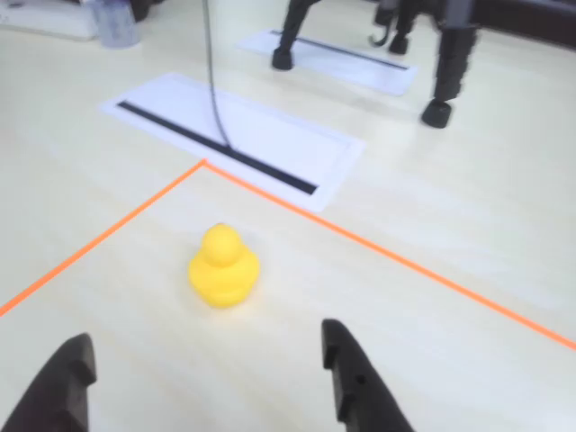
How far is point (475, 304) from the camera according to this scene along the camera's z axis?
26.9cm

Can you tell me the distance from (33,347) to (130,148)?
27.6 cm

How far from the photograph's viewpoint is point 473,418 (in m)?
0.197

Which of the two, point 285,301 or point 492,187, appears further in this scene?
point 492,187

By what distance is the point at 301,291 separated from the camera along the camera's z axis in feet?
0.916

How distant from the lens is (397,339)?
0.244 metres

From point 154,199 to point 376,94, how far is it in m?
0.408

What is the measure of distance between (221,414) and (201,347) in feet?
0.169

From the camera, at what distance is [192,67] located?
59.1cm

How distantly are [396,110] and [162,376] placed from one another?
0.496 meters

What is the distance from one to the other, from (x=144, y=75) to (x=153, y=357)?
525mm

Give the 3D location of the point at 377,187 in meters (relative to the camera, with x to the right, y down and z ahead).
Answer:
(0.139, -0.059, 0.378)

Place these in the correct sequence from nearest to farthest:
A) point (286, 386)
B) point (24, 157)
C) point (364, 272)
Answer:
point (286, 386)
point (364, 272)
point (24, 157)

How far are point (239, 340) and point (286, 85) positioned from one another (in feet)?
1.517

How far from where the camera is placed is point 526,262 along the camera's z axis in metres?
0.300

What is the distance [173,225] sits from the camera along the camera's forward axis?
33.8 centimetres

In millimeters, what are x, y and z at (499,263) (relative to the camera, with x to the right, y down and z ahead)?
(227, 26, 300)

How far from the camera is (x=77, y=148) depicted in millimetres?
422

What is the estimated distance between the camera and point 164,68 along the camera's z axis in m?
0.587

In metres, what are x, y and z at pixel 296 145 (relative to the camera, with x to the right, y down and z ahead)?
(0.047, -0.127, 0.436)

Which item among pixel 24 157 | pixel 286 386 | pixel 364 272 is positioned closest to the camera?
pixel 286 386

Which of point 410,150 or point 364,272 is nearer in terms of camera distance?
point 364,272
